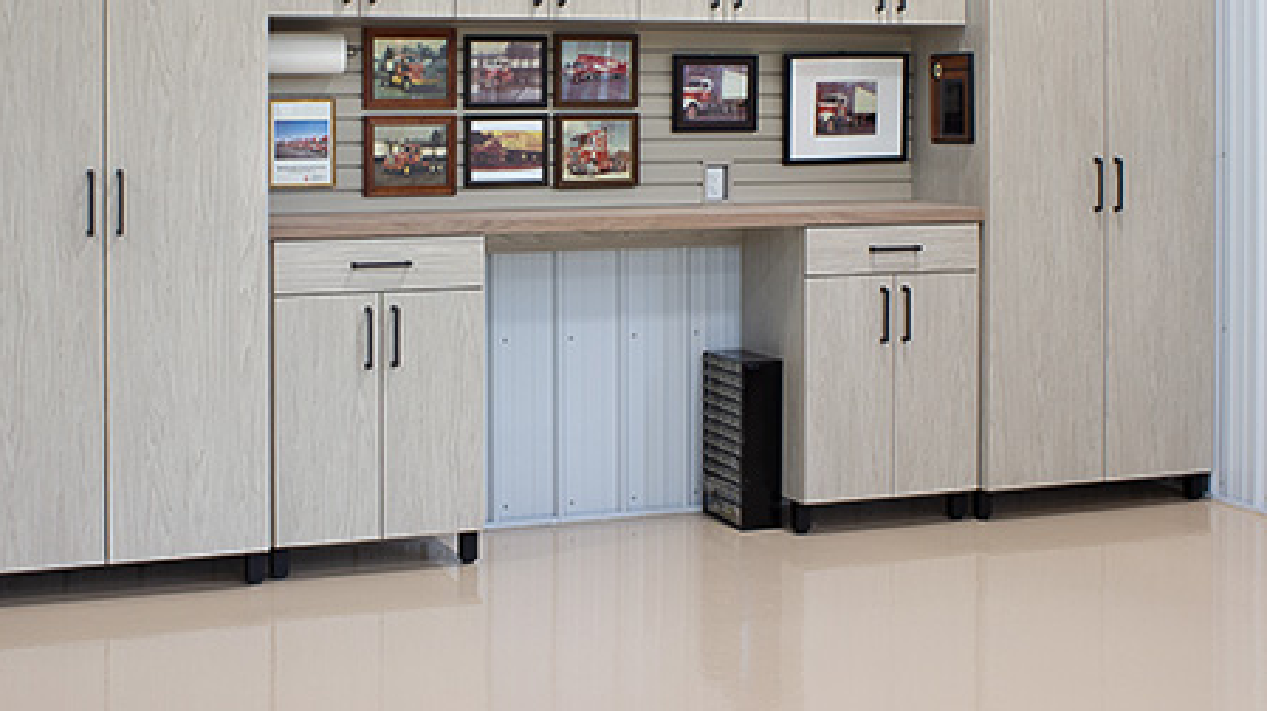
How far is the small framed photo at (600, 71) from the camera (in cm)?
604.3
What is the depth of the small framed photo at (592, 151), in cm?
606.2
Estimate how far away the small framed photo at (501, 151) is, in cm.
596.1
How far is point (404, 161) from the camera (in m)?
5.844
